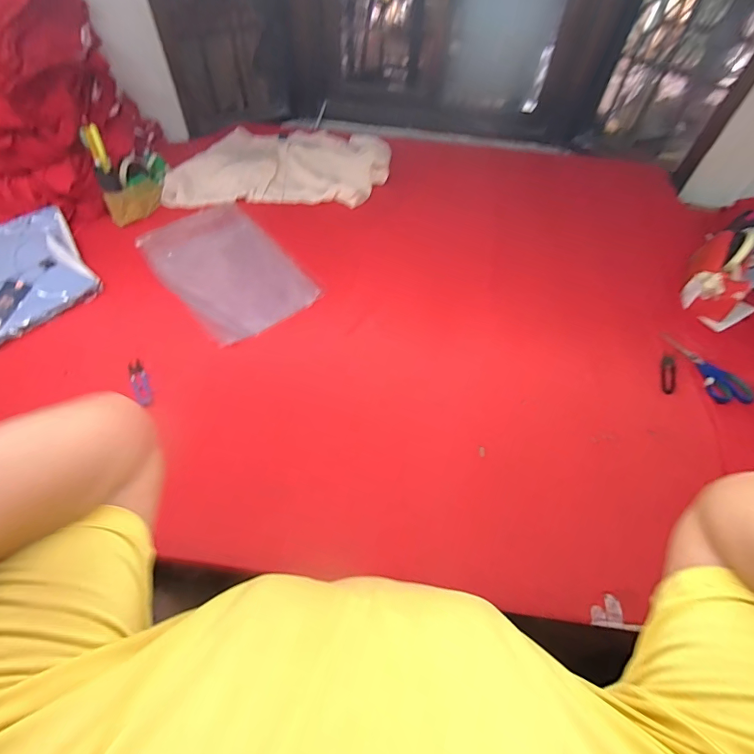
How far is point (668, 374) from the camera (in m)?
0.711
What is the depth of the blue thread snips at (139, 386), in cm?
66.0
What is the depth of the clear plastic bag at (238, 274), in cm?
81.9
